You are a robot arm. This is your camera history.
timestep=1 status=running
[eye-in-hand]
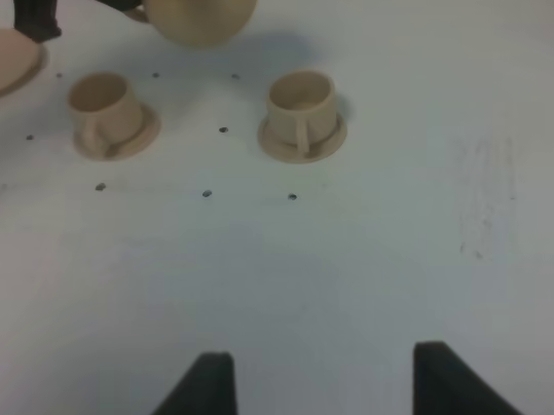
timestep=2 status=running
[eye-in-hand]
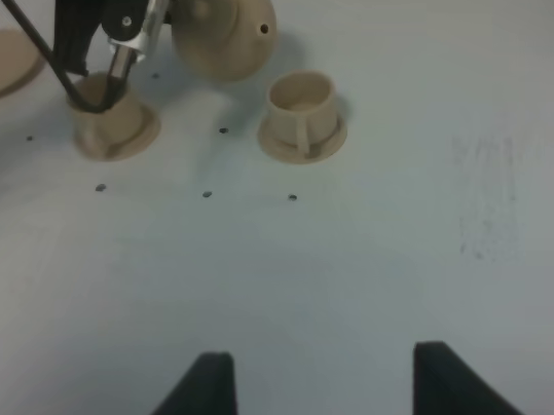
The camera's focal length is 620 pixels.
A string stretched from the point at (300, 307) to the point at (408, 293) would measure 73 mm.
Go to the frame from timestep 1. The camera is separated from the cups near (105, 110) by 502 mm.
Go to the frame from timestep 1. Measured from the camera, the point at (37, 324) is 429 mm away.
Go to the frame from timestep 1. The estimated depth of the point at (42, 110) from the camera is 593 mm.
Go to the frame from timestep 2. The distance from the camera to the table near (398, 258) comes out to 430 mm.
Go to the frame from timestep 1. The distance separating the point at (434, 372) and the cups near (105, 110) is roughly 445 mm.
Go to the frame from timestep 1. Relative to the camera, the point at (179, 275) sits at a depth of 444 mm.
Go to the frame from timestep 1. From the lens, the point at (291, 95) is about 512 mm away.
